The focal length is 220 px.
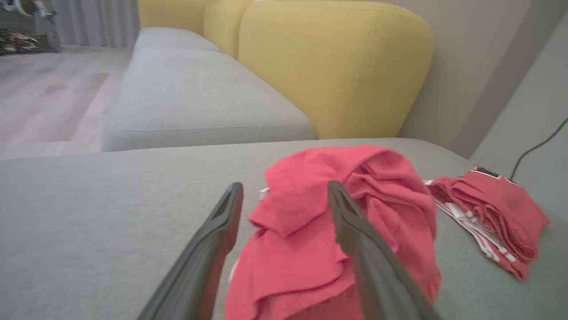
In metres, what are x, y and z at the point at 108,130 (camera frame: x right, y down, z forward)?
(-0.389, -0.088, 0.471)

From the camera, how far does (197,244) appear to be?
70 millimetres

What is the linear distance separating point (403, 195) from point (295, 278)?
3.51 inches

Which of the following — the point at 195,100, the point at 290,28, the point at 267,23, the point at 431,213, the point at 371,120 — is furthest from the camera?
the point at 267,23

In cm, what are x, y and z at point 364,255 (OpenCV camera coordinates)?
(2.6, 2.8, 6.9)

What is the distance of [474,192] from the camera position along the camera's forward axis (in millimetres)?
290

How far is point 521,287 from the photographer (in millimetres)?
238

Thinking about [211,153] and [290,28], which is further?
[290,28]

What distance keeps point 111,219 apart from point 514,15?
2.955 feet

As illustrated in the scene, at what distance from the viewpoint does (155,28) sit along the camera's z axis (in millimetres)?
2047

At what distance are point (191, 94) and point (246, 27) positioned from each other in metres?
0.879

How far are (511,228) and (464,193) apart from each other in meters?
0.067

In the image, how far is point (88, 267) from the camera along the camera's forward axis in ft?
0.573

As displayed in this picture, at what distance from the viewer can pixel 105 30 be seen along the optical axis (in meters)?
2.593

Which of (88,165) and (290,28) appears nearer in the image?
(88,165)

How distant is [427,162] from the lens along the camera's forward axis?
1.525 feet

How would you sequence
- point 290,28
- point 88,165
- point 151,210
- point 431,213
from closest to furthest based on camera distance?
point 431,213 → point 151,210 → point 88,165 → point 290,28

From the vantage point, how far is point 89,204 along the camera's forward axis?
22.9cm

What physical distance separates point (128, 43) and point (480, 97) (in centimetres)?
370.5

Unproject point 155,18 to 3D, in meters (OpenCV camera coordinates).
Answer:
(-1.309, -1.547, 2.151)

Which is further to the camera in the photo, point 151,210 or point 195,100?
point 195,100

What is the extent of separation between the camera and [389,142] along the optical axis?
0.552 meters

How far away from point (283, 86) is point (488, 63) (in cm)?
65.8
